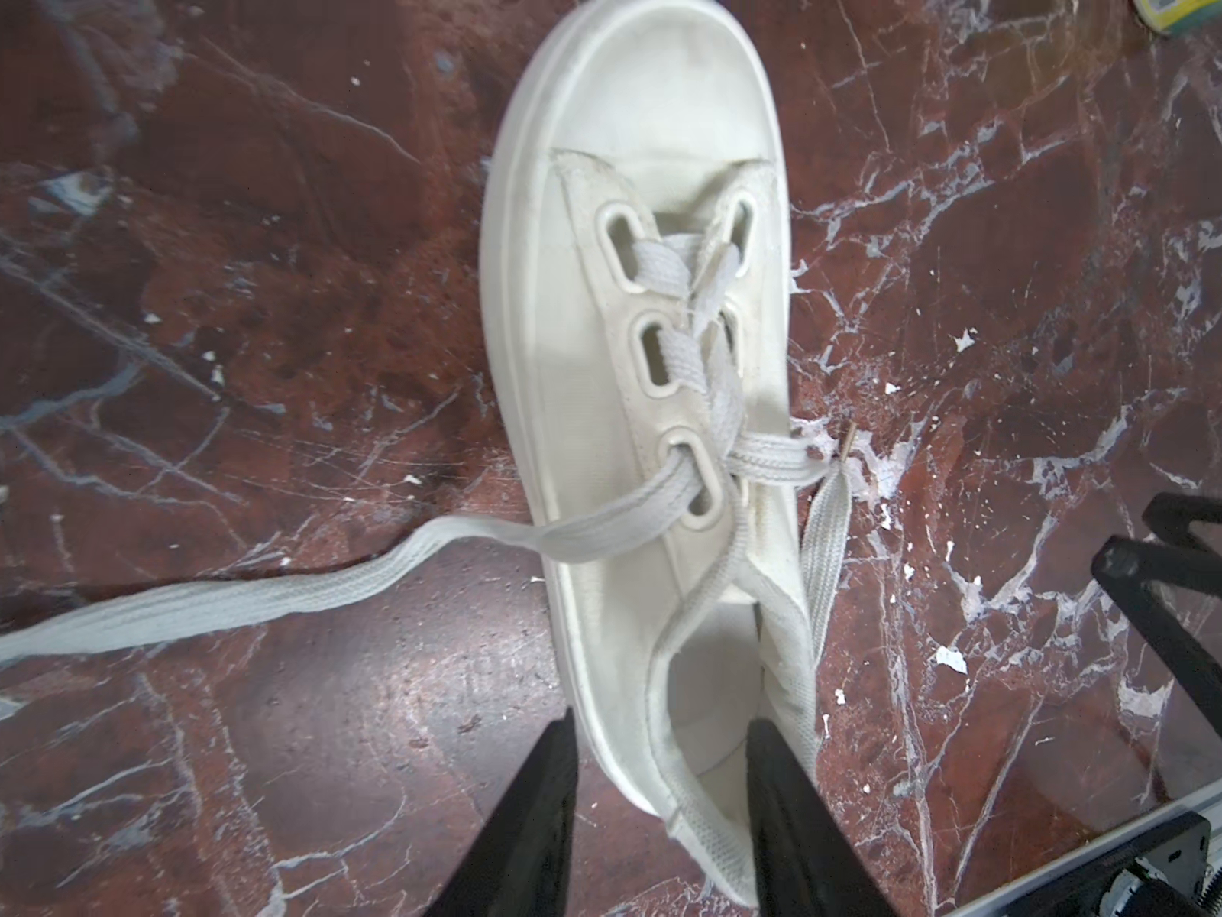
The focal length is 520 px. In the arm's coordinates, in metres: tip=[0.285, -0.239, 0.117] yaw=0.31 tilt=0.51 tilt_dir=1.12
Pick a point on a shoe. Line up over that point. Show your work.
Shoe: at (635, 237)
Spot straight below the gripper: (581, 623)
Gap right in the picture ≈ 0.016 m
Gap up in the picture ≈ 0.101 m
Picture right, in the arm's axes = (cos(yaw), sin(yaw)) = (cos(0.31), sin(0.31)) = (0.952, 0.305)
Picture up, in the arm's axes = (-sin(yaw), cos(yaw)) = (-0.305, 0.952)
Move = gap right * picture right + gap up * picture up = 0.016 * (0.952, 0.305) + 0.101 * (-0.305, 0.952) = (-0.016, 0.101) m
New position = tip + move = (0.285, -0.239) + (-0.016, 0.101) = (0.269, -0.138) m
Length of the move = sqrt((-0.016)^2 + 0.101^2) = 0.102 m
Lined up already (within 0.02 m)? 0.102 >= 0.02, so no
